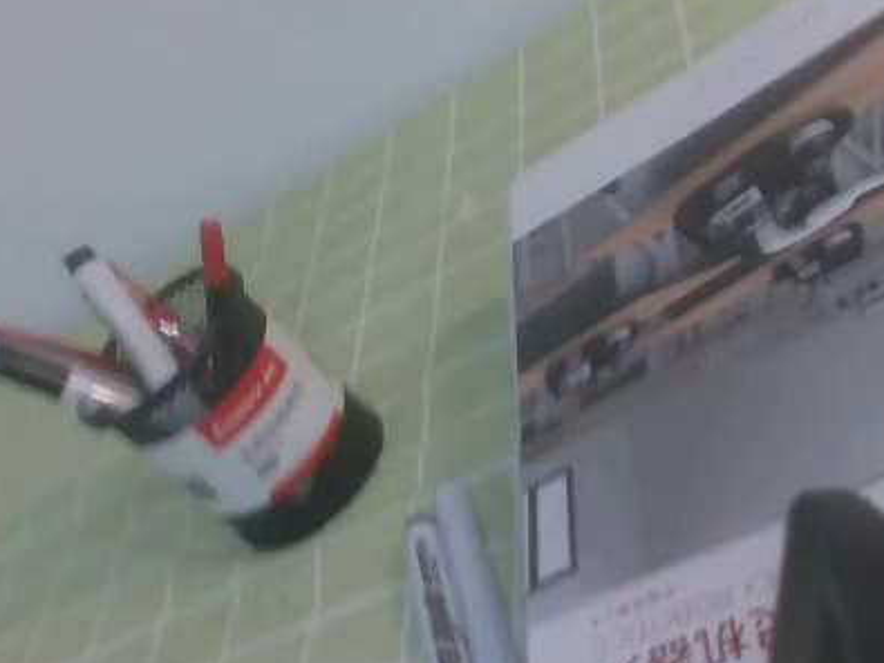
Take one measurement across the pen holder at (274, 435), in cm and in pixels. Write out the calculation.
True size ≈ 7.5 cm
Edges: (188, 487), (294, 343)
Apparent size = √((294 − 188)² + (487 − 343)²) = 179 px
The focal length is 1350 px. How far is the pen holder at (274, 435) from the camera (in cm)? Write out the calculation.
Depth = focal length × true size ÷ apparent size = 1350 × 7.5 ÷ 179 = 56.6 cm
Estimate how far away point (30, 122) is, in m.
0.85
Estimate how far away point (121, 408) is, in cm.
54.5
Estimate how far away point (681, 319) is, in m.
0.40
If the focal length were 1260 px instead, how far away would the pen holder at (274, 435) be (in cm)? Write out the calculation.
Depth = focal length × true size ÷ apparent size = 1260 × 7.5 ÷ 179 = 52.8 cm
